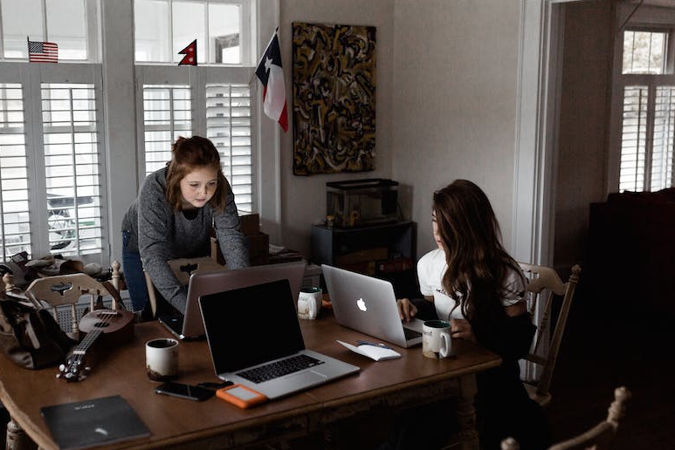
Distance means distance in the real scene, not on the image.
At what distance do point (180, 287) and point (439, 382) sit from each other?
1.06 m

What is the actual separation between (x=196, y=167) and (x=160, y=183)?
20 centimetres

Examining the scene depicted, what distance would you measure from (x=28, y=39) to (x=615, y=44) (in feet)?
15.7

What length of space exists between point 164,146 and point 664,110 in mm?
4833

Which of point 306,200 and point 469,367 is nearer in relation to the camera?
point 469,367

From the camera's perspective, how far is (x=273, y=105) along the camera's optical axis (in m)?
4.61

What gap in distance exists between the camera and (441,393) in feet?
7.95

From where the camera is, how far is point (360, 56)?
500cm

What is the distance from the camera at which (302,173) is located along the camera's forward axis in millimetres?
4896

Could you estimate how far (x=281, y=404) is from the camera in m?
2.14

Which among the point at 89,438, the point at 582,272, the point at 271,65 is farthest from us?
the point at 582,272

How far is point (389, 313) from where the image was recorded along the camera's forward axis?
2596 mm

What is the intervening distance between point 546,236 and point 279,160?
1.63 meters

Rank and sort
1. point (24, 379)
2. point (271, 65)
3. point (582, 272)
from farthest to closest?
point (582, 272)
point (271, 65)
point (24, 379)

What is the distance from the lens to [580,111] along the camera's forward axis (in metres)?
6.53

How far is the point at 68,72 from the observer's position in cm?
407

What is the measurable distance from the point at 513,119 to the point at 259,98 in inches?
58.3

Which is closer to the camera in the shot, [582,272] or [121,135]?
[121,135]

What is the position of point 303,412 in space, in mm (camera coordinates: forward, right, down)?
(2116, -92, 506)

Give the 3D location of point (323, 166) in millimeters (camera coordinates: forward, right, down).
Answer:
(4967, -89, -373)

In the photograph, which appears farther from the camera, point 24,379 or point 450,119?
point 450,119

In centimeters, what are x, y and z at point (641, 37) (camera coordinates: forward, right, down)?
(696, 265, -164)

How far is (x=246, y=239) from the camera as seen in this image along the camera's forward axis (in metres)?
3.22
